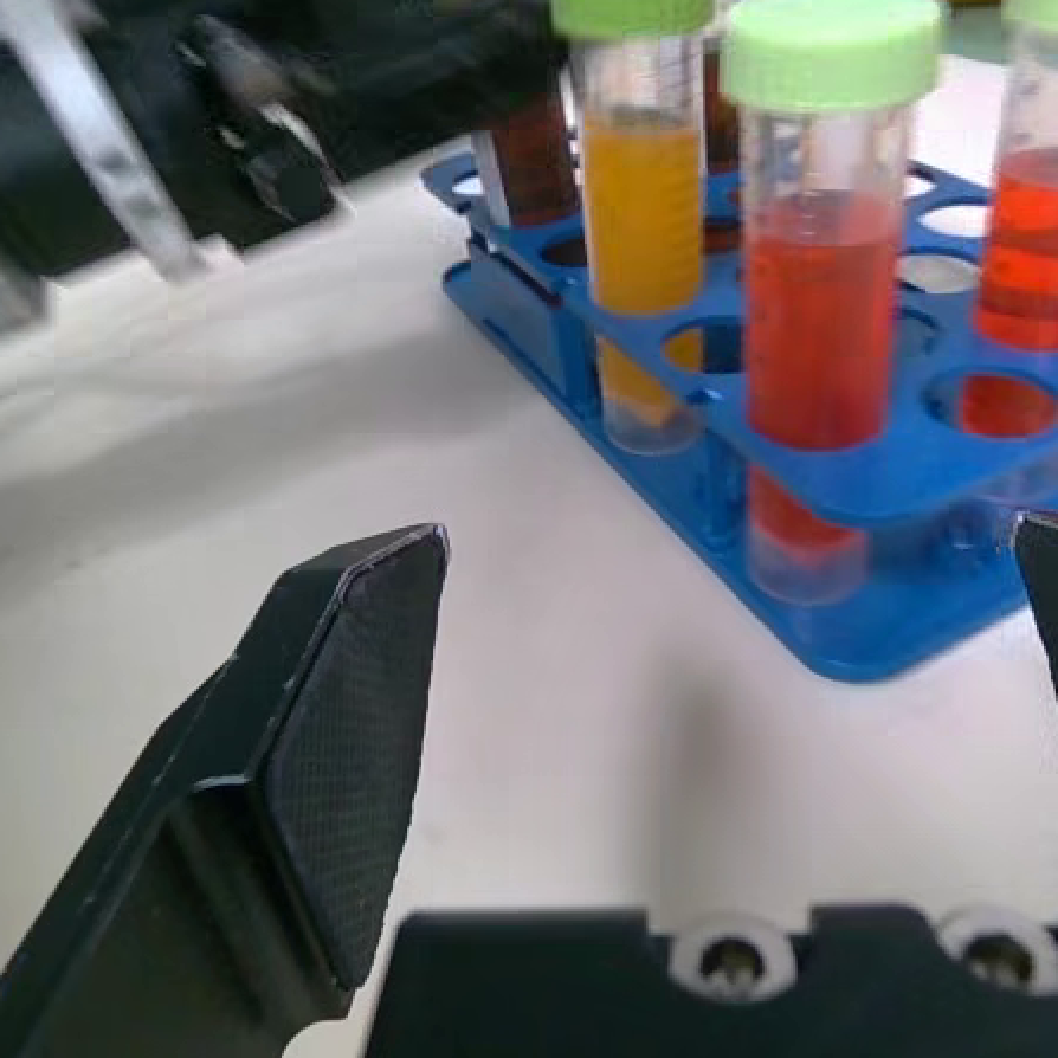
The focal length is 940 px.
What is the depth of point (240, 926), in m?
0.065
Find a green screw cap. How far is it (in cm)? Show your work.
Pixel: (831, 48)
Edges: (723, 48), (938, 48)
Apparent span = 938 - 723 = 215 px
Real span ~ 3.1 cm
Depth = focal length * real span / apparent span = 940 * 3.1 / 215 = 13.6 cm
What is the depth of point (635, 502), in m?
0.243
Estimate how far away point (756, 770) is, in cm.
17.6
